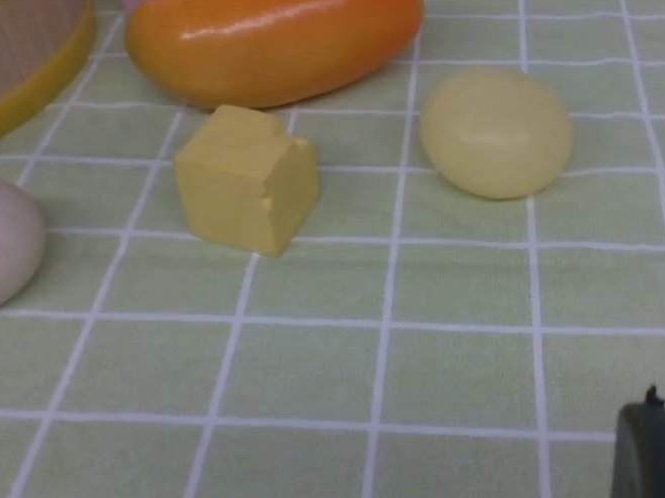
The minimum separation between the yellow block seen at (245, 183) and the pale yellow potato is 4 cm.
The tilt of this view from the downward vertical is 47 deg.
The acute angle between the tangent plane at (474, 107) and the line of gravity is 63 deg.
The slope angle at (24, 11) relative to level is 87 deg.
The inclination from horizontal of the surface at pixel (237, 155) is 3 deg.
